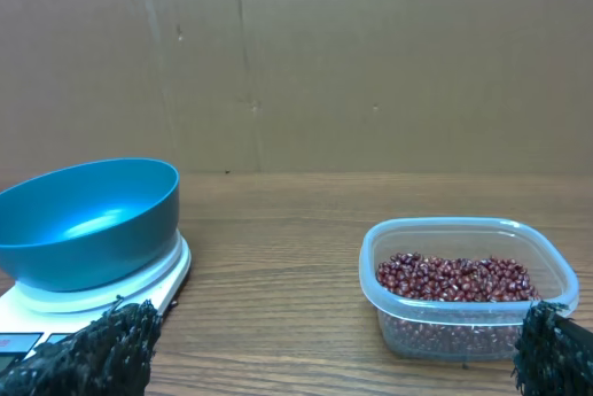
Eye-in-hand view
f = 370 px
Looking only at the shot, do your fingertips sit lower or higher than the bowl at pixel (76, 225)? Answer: lower
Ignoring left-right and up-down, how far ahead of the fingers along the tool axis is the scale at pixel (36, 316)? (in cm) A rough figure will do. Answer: ~17 cm
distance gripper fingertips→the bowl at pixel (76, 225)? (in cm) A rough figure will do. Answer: ~42 cm
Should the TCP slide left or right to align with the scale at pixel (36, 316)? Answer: left
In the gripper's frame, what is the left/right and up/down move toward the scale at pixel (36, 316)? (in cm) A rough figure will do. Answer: left 26 cm, down 16 cm
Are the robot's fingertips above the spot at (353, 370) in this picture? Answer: yes
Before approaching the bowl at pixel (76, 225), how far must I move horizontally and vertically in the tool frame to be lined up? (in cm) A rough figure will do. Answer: left 29 cm, down 13 cm
